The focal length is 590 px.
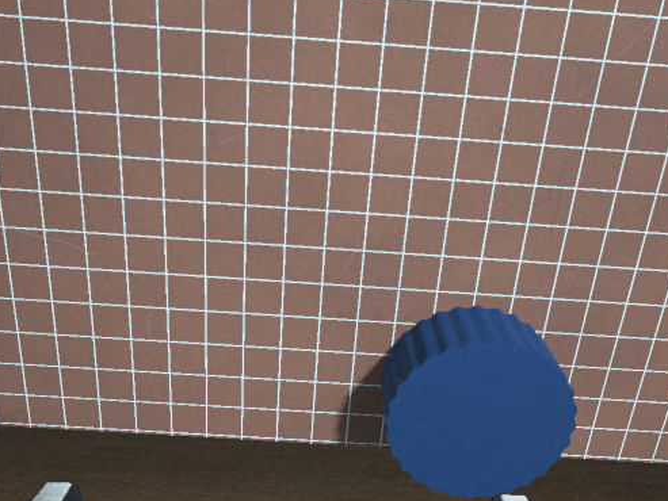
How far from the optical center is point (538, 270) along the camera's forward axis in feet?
0.51

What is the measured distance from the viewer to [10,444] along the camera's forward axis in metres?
1.37

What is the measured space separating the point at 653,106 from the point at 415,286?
0.07m

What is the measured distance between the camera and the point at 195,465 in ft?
4.55

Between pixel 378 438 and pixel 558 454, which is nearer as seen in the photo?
pixel 558 454

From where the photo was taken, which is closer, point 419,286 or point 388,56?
point 388,56

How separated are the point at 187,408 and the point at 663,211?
13.9 cm

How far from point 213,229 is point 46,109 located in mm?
48

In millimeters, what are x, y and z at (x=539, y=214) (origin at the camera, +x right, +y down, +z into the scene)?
(52, -9, 149)

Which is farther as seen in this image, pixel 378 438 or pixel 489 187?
pixel 378 438

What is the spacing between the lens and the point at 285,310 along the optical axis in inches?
6.31

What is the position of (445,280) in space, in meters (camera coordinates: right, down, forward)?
(0.029, 0.008, 0.156)

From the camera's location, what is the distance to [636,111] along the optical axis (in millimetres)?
139

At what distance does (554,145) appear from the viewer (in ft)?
0.47

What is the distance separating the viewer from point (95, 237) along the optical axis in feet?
0.50

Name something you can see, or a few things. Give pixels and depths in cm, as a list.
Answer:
- cap (476, 402): 14.9 cm

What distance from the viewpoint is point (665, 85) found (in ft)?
0.45
